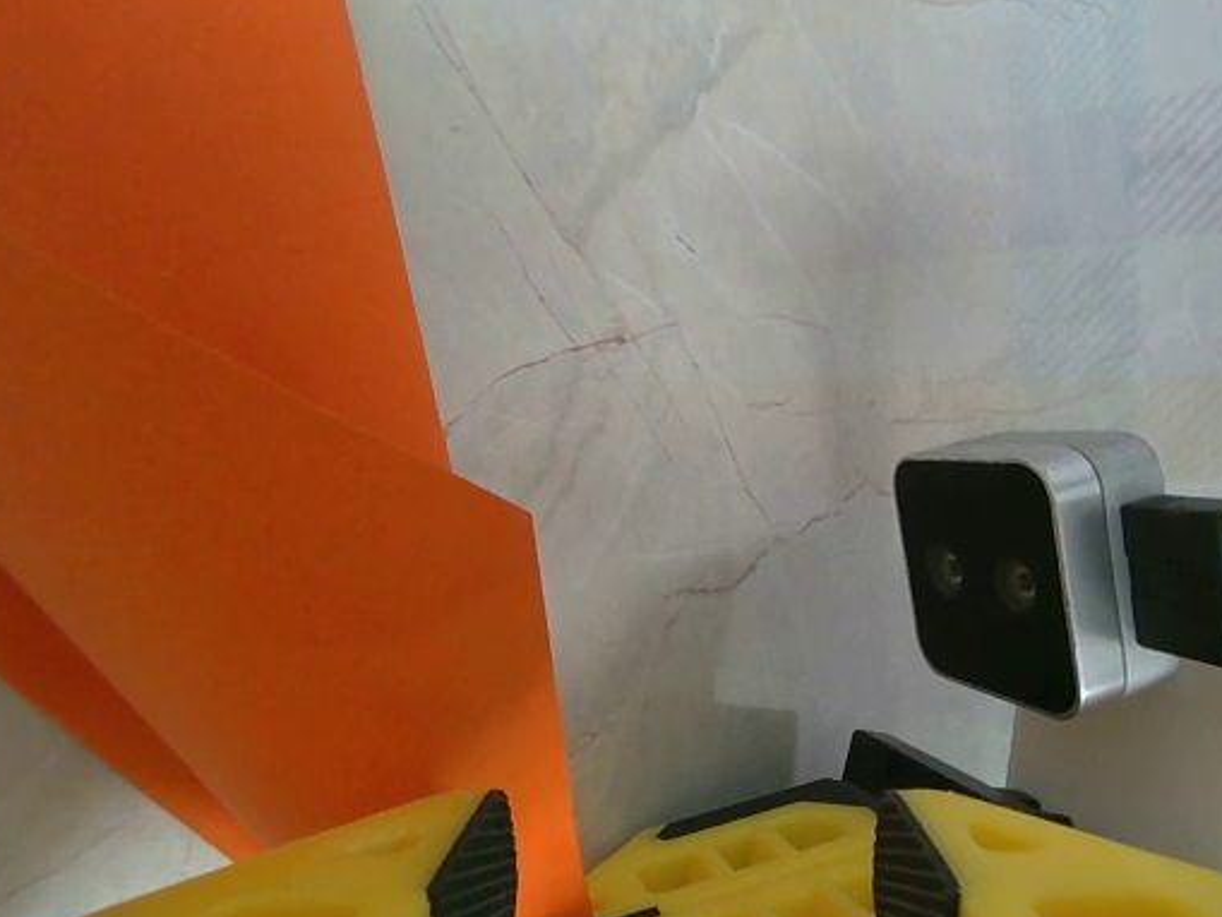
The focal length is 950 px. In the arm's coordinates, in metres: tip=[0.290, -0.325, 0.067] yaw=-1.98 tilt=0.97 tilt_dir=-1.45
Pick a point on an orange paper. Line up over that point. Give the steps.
Orange paper: at (130, 454)
Spot straight below the gripper: (456, 765)
Error right in the image ~ -0.035 m
Error up in the image ~ 0.038 m
Image right, in the arm's axes = (cos(yaw), sin(yaw)) = (cos(-1.98), sin(-1.98)) = (-0.398, -0.917)
Image up, in the arm's axes = (-sin(yaw), cos(yaw)) = (0.917, -0.398)
Move = error right * image right + error up * image up = -0.035 * (-0.398, -0.917) + 0.038 * (0.917, -0.398) = (0.049, 0.017) m
Target = tip + move = (0.290, -0.325) + (0.049, 0.017) = (0.339, -0.308) m
Length of the move = sqrt(0.049**2 + 0.017**2) = 0.052 m
Lined up to begin with (within 0.02 m)? 0.052 >= 0.02, so no
